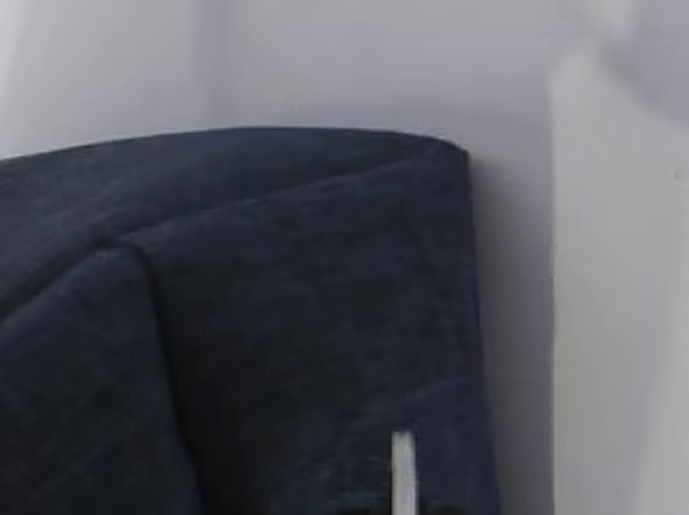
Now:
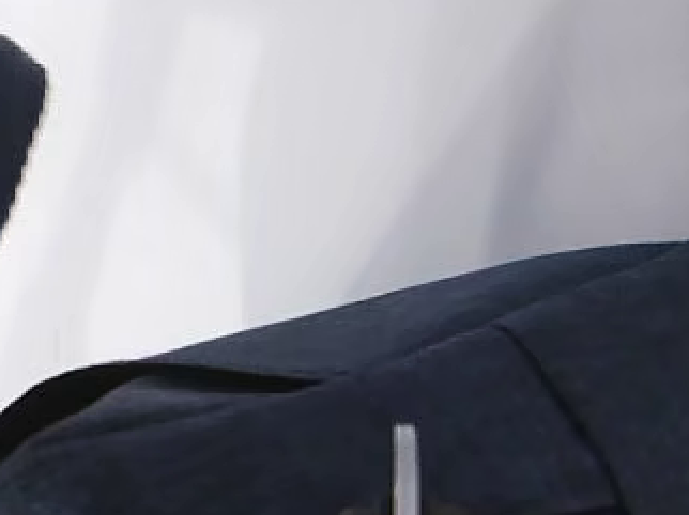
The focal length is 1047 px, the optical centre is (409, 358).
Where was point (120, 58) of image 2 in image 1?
out of view
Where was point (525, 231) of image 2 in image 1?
[191, 64]
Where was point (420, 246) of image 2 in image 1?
[87, 97]
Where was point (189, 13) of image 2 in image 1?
out of view
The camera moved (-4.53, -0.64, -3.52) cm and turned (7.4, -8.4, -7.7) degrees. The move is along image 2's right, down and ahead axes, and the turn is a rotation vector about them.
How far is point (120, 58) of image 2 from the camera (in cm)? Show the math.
Same point in image 1: out of view, so can't triangulate
Estimated depth ≈ 60.8 cm
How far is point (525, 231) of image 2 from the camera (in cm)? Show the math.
Same point in image 1: (191, 64)
Lens distortion: small
With the camera's turn undone = (191, 64) rotated by (-7.4, 8.4, 7.7) degrees = (381, 194)
Parallax in x = 381 − 525 = -144 px
Pixels from centre = 381 − 409 = -28 px
Depth = (focal length × move right − pixels from centre × move ahead) / parallax = (1047 × (-4.53) − (-28) × (-3.52)) / (-144) = (-4742.91 − 98.56) / (-144) = -4841.47 / (-144) = 33.6 cm
